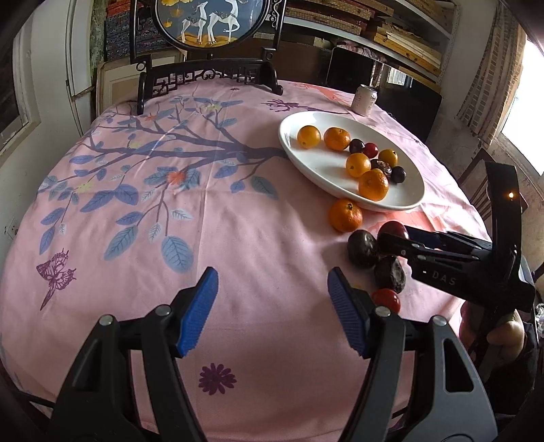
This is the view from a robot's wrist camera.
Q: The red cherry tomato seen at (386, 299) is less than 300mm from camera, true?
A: Yes.
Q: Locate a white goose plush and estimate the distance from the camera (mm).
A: Not found.
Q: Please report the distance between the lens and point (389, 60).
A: 1025mm.
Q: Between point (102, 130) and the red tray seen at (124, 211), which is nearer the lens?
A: Not in view.
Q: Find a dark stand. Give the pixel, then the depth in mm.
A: (210, 74), 451mm
